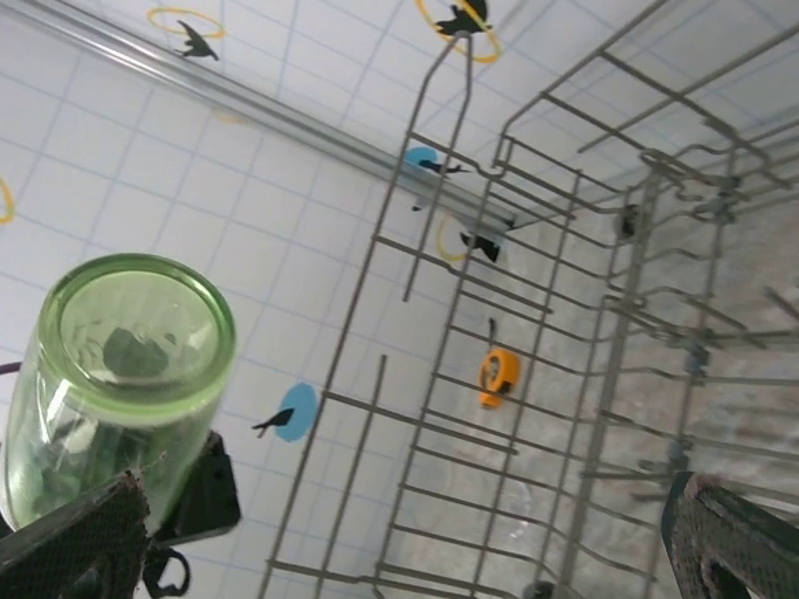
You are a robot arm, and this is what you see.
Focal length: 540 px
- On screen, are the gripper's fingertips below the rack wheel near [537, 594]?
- No.
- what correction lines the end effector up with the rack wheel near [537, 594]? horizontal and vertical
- Aiming the tool tip at the rack wheel near [537, 594] without moving forward requires 11.1 cm right and 31.5 cm down.
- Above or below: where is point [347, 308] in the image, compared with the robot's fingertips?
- In the image, point [347, 308] is above the robot's fingertips.
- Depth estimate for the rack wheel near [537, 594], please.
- The rack wheel near [537, 594] appears at a camera distance of 42.1 cm.
